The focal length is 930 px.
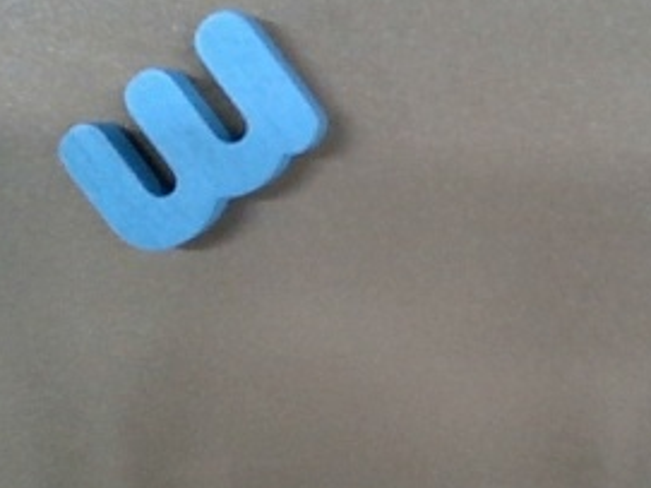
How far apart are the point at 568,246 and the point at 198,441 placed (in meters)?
0.068

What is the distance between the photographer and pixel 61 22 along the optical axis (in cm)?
14.8

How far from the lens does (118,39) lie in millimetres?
147

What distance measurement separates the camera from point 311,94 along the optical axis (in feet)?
0.458

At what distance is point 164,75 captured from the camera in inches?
5.48

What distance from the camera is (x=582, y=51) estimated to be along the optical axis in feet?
0.447

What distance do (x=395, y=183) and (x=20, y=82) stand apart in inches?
2.41

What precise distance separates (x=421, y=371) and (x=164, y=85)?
5.9cm

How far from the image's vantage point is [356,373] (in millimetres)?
150

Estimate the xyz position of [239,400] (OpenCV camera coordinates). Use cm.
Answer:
(-1.4, 2.6, 15.4)

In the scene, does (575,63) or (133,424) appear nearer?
(575,63)

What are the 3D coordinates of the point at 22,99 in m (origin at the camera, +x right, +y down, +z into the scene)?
(-0.047, -0.023, 0.151)

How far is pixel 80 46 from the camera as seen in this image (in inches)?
5.84

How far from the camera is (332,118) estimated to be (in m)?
0.144

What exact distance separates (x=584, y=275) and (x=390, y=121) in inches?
1.51

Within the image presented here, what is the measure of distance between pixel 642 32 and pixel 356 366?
68mm

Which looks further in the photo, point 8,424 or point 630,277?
point 8,424

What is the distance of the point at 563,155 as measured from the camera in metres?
0.139

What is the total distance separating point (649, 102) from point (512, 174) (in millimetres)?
23

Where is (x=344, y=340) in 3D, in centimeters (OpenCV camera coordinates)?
(0.3, 1.5, 15.0)
